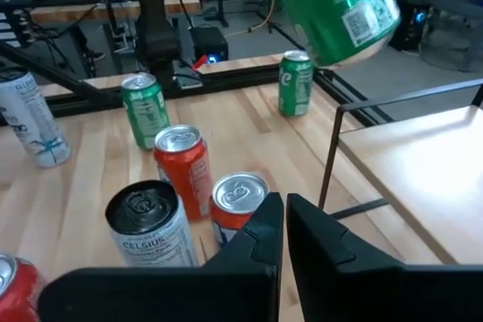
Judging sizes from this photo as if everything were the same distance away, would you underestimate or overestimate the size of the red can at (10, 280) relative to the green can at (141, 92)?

Overestimate.

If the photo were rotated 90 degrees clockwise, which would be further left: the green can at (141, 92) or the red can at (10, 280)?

The red can.

